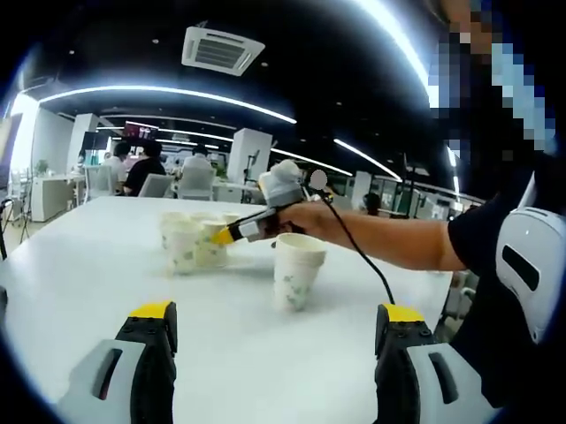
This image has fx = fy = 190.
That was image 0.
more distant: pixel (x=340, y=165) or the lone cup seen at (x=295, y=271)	pixel (x=340, y=165)
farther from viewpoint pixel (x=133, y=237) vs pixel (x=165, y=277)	pixel (x=133, y=237)
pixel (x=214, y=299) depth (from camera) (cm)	24.8
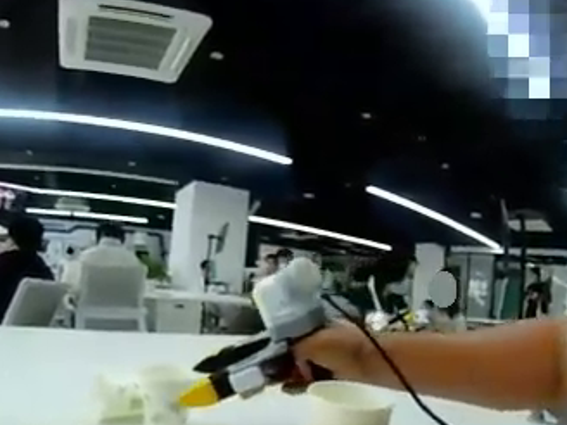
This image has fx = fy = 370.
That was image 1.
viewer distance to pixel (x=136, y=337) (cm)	96.9
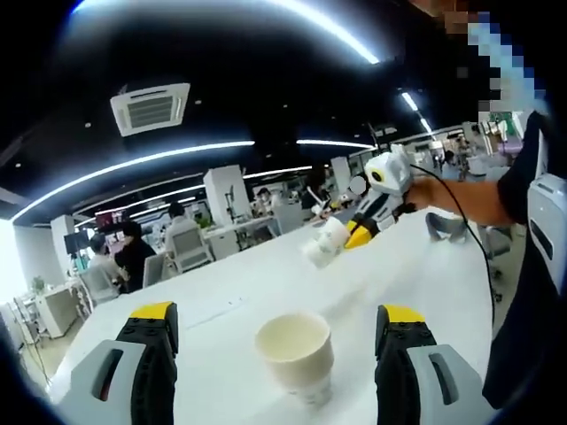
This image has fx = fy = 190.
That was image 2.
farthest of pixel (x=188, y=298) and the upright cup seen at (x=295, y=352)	pixel (x=188, y=298)
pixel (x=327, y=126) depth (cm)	430.3
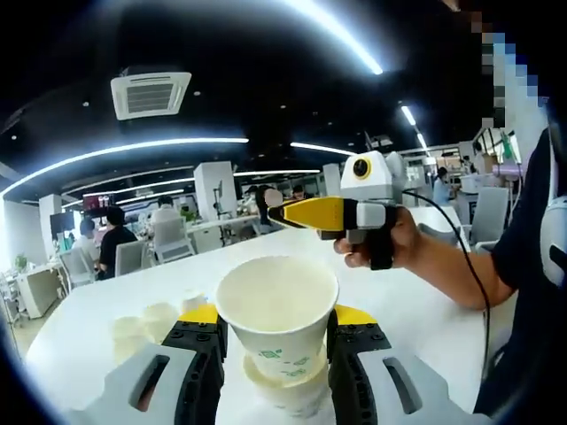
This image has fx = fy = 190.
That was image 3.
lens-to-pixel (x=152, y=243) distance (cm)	196.4
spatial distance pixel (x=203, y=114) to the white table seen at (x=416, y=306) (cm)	344.1
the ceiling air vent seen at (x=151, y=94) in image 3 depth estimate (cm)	146.8
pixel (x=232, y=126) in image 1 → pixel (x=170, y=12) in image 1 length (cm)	205.4
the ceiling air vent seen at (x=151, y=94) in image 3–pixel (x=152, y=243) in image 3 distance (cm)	188.8
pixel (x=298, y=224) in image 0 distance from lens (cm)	33.2
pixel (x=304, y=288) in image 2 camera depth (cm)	49.2
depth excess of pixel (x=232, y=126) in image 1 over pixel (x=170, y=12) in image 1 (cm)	202.6
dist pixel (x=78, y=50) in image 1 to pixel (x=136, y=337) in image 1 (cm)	235.1
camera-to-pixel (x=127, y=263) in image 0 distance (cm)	25.8
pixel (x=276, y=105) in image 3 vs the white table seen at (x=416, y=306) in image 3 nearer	white table seen at (x=416, y=306) in image 3
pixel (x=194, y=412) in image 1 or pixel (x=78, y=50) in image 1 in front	pixel (x=194, y=412) in image 1
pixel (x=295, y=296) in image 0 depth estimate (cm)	24.8
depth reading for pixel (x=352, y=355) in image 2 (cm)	21.9
